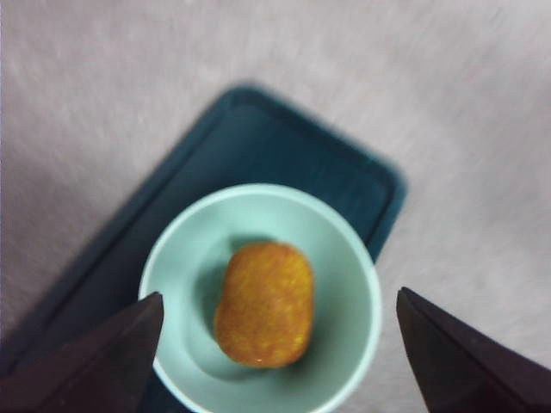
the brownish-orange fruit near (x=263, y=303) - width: 5.3 cm
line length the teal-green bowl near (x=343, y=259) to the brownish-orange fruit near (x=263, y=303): 5.5 cm
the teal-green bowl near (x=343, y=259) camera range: 22.9 cm
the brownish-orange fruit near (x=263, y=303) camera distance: 20.8 cm
